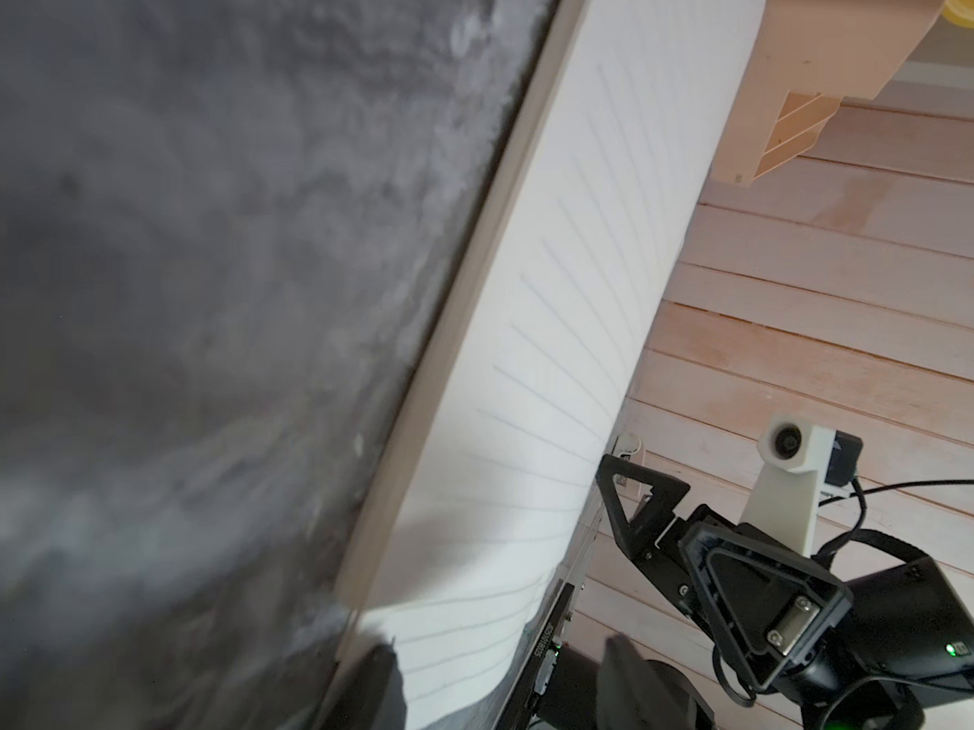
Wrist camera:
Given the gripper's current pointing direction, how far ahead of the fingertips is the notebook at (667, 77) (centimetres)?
Along the gripper's pointing direction, the notebook at (667, 77) lies ahead of the fingertips by 8.2 cm.

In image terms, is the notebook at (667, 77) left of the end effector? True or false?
False

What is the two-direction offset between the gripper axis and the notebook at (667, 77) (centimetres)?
The in-plane displacement from the gripper axis to the notebook at (667, 77) amounts to 4.4 cm right and 10.3 cm up.

